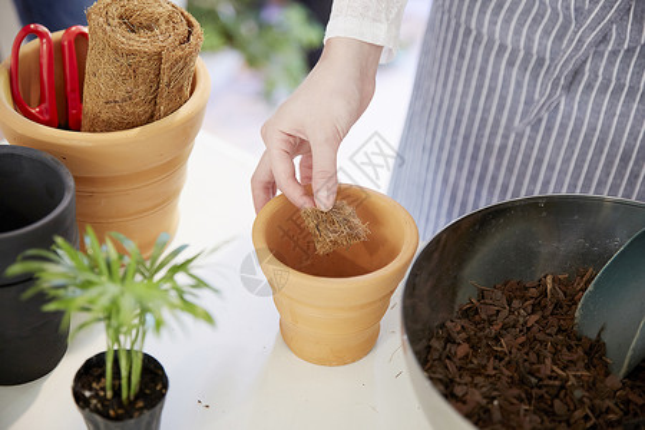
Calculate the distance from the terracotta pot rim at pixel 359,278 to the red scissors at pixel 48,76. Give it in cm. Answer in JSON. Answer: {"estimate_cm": 35.8}
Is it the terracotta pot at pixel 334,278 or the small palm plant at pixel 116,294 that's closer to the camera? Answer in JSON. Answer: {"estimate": "small palm plant"}
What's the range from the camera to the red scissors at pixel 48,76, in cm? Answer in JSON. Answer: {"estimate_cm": 94.8}
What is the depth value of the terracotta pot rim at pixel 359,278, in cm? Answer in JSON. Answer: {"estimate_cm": 82.9}
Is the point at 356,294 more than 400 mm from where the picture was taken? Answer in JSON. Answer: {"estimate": true}
